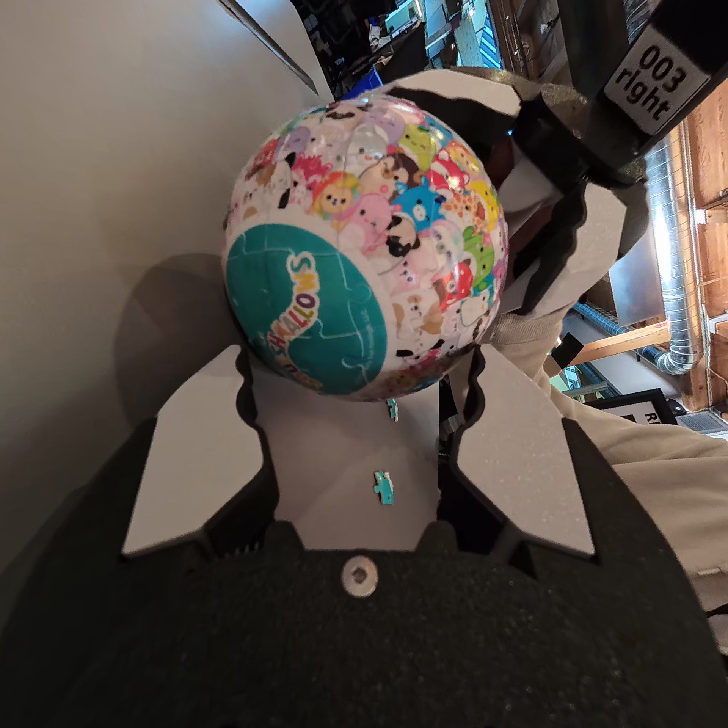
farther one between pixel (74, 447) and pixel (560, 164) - Pixel (560, 164)
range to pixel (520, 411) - 3 in
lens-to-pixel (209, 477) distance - 3 in
